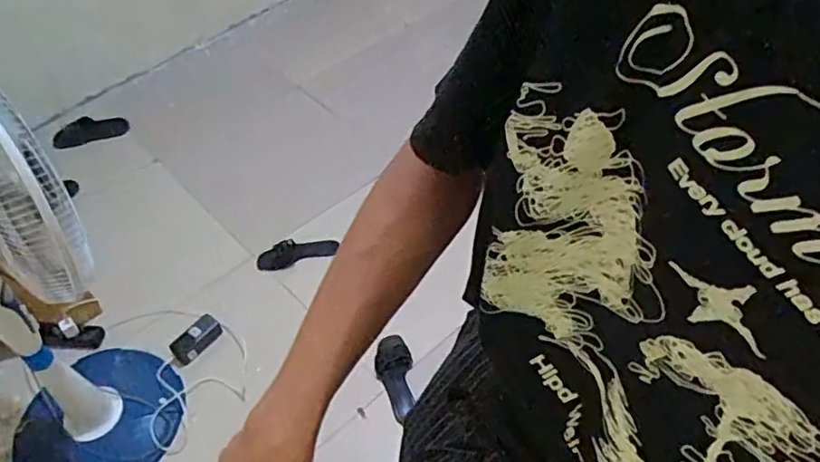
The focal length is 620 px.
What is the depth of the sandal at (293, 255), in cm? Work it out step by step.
Opposite edges: (256, 263), (338, 241)
Actual span ~ 25.4 cm
Span in pixels = sqrt((338 - 256)**2 + (263 - 241)**2) = 85 px
Distance = focal length * actual span / span in pixels = 620 * 25.4 / 85 = 185.3 cm
